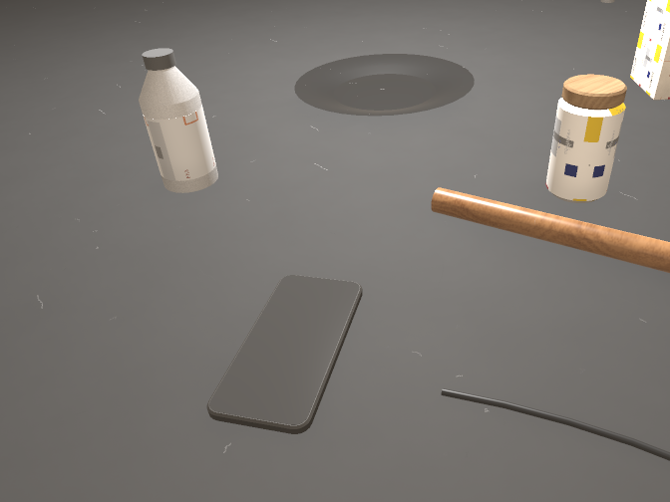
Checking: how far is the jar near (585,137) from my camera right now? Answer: approx. 50.6 cm
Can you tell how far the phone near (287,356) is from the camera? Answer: approx. 40.7 cm
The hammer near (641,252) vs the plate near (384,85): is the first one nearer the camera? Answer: yes
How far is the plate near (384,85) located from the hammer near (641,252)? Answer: approx. 51.2 cm
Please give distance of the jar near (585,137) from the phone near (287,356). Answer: approx. 33.6 cm
